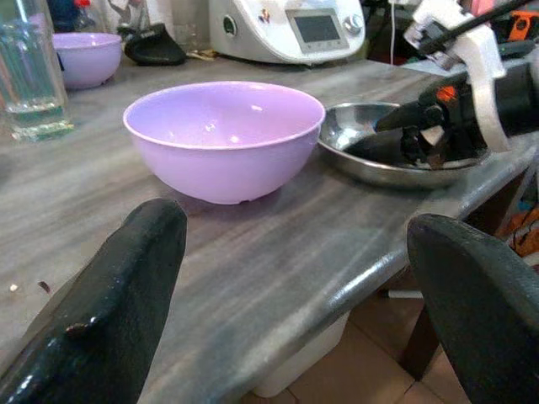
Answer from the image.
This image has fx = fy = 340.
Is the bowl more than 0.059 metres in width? Yep
